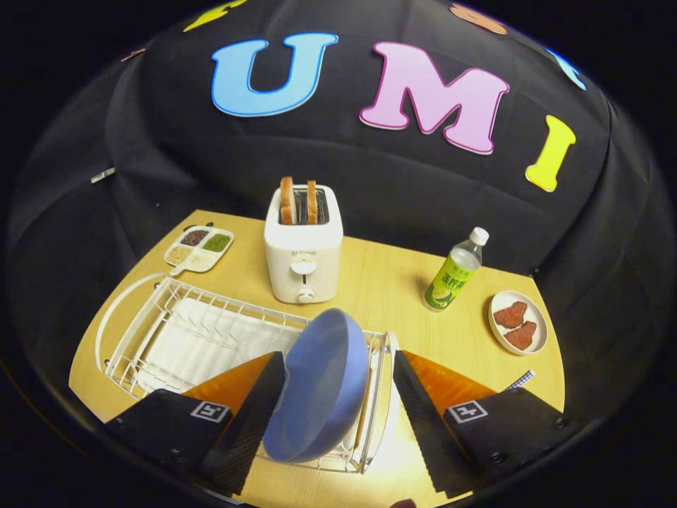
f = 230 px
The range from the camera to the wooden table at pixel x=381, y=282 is 49.1 centimetres.
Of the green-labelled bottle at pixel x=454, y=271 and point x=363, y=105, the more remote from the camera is point x=363, y=105.
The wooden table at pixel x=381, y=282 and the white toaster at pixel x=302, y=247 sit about 23.1 centimetres from each other.
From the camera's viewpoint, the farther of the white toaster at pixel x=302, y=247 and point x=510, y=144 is point x=510, y=144.
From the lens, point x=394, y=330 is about 40.1 centimetres away.
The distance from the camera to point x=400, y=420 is 26.1 centimetres.
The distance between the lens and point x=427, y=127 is 44.1 centimetres.
